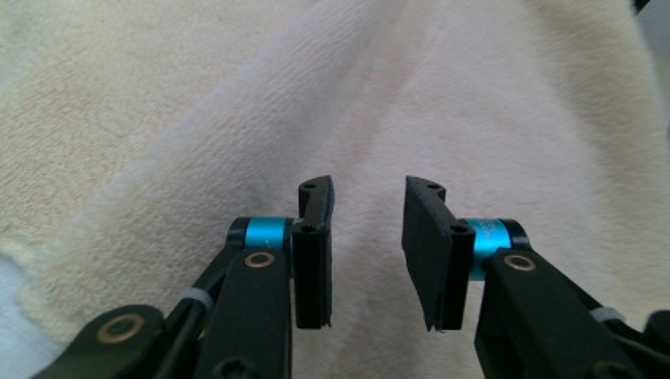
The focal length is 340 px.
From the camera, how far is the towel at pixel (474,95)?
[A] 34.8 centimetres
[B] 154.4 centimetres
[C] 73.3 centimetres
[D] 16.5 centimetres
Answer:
[D] 16.5 centimetres
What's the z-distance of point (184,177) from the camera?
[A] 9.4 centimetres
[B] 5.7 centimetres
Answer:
[A] 9.4 centimetres
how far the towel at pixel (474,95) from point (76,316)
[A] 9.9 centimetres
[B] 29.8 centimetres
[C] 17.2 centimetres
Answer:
[C] 17.2 centimetres
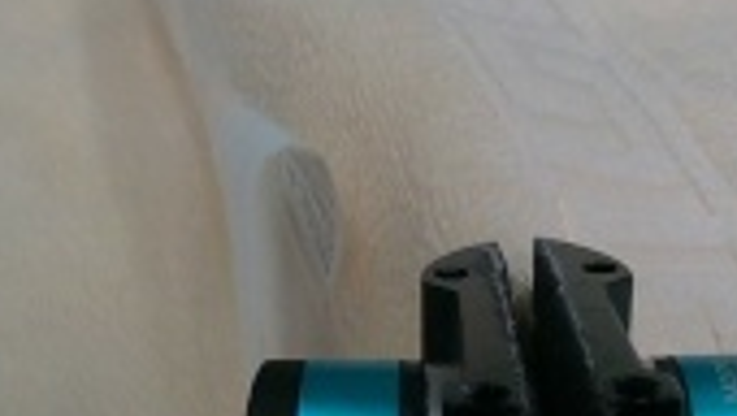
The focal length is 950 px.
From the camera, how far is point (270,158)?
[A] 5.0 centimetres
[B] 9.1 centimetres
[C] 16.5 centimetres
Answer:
[C] 16.5 centimetres
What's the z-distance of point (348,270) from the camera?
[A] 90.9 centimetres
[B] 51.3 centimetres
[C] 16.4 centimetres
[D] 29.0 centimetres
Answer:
[C] 16.4 centimetres
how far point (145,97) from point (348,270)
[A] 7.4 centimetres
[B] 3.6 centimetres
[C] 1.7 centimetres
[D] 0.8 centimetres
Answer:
[A] 7.4 centimetres
